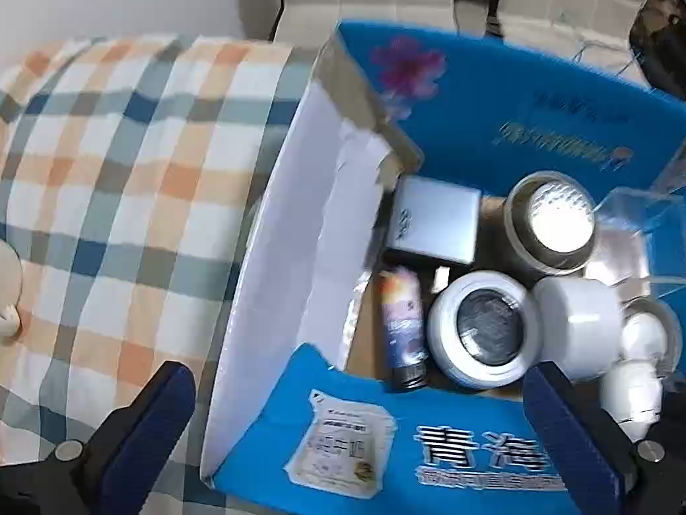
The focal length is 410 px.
Input: Splitting the photo down the middle, which half would be safe to throw away if the part of the metal tin @ (552,218) is needed, right or left?
Output: left
Input: Stitching this image onto the left end of a panorama, would the metal tin @ (552,218) sit nearer the stitch line than the far edge?
Output: yes
